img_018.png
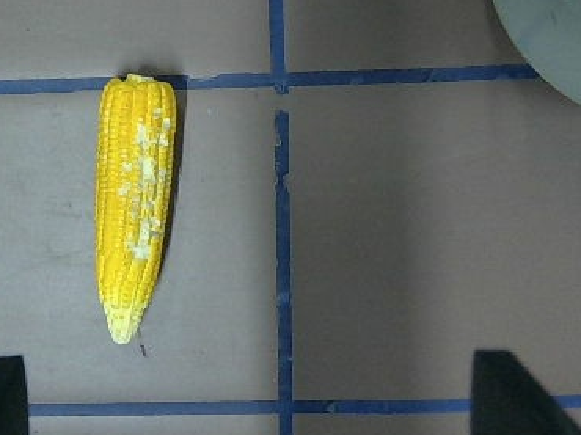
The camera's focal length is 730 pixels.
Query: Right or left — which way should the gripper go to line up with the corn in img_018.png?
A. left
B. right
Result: A. left
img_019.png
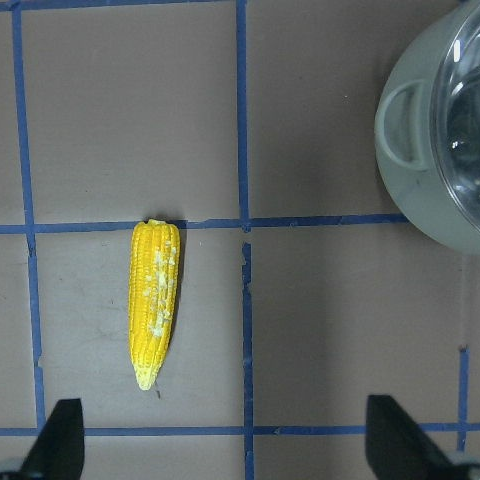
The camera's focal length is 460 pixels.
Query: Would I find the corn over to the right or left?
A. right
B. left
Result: B. left
